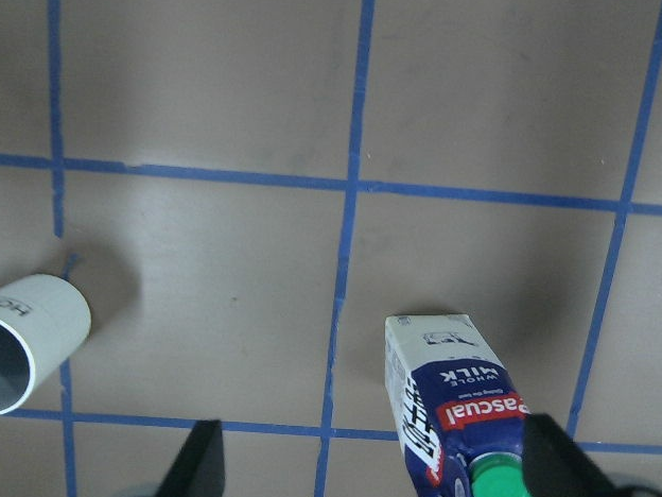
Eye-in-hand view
1. Say the depth of point (x=455, y=262). Roughly is fine. Write numbers in words.
Forty-three centimetres
2. Depth of point (x=14, y=355) from the viewer? Roughly is fine. Write numbers in words.
Forty-three centimetres
3. Taking 20 centimetres as the threshold, is point (x=362, y=445) beyond it from the camera?
Yes
4. how far away is point (x=359, y=343) from the camera in this shot
Roughly is fine. Write numbers in words.
Forty-five centimetres
5. What's the distance to point (x=528, y=200) from the camera position? Roughly is fine. Write numbers in words.
Forty-two centimetres
6. Please give distance of point (x=528, y=200) from point (x=359, y=343). Roughly is fine. Write numbers in words.
Nineteen centimetres
